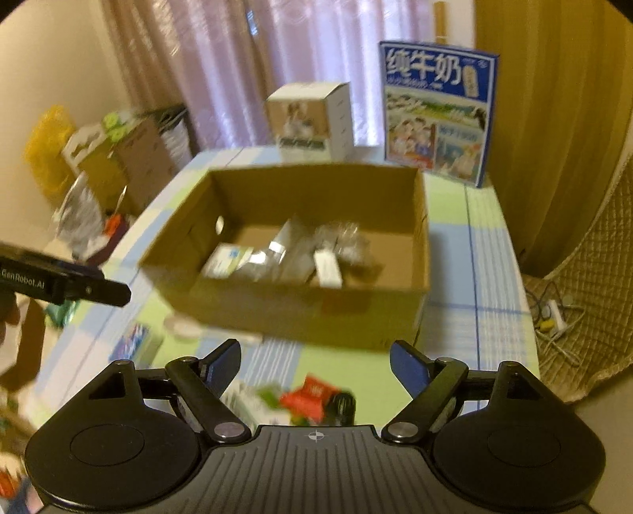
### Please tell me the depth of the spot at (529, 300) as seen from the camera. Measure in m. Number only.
0.685

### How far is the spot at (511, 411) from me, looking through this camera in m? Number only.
0.056

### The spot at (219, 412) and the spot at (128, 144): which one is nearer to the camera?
spot at (219, 412)

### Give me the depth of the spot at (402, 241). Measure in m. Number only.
0.458

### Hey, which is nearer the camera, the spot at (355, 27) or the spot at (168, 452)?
spot at (168, 452)

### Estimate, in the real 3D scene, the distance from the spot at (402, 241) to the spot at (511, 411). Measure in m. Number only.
0.421

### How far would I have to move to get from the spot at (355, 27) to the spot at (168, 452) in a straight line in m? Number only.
1.527

